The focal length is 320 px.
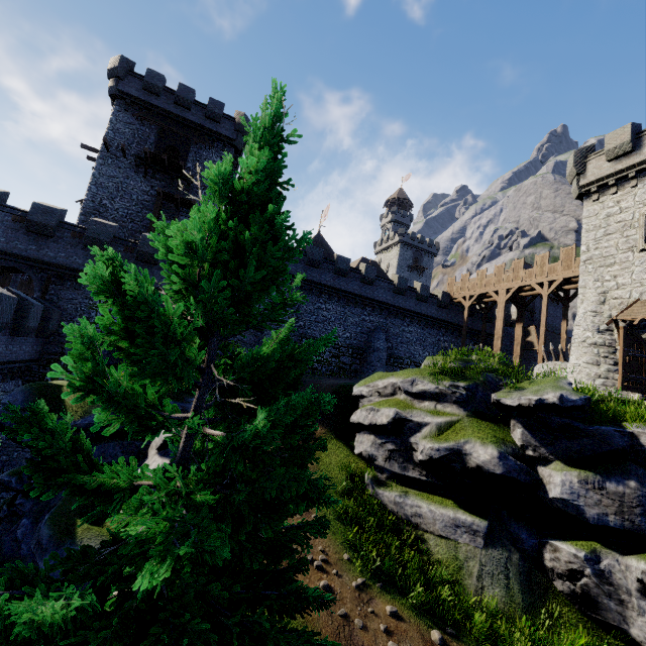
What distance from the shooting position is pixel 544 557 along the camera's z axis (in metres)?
10.8

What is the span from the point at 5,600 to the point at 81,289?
23147mm

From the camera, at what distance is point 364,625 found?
27.9 ft

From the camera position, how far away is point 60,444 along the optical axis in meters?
4.07

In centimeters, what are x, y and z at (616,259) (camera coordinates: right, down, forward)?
(1796, -386, 1978)

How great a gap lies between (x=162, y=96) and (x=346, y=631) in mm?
36699

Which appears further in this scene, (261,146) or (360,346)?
(360,346)

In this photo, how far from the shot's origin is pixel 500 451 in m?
11.3

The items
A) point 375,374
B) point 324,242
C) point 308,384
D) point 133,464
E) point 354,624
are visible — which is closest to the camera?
point 133,464

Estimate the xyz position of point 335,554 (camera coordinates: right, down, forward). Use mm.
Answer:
(409, 7502, 10461)

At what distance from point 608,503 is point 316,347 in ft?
38.1

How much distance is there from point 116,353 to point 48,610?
239 centimetres

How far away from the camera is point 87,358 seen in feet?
10.6

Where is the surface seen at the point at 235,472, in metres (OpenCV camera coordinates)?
(-1.06, 1.81, 3.91)

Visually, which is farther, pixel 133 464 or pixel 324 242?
pixel 324 242

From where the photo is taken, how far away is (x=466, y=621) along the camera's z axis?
9453 mm

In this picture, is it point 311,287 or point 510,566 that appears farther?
point 311,287

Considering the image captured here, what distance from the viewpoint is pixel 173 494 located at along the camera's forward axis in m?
4.13

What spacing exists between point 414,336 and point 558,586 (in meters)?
25.8

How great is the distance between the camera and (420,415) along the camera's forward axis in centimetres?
1317

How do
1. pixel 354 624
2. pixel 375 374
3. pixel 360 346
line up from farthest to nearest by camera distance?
pixel 360 346
pixel 375 374
pixel 354 624

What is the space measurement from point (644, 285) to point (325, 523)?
75.4 feet

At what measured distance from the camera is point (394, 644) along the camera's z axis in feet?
26.6
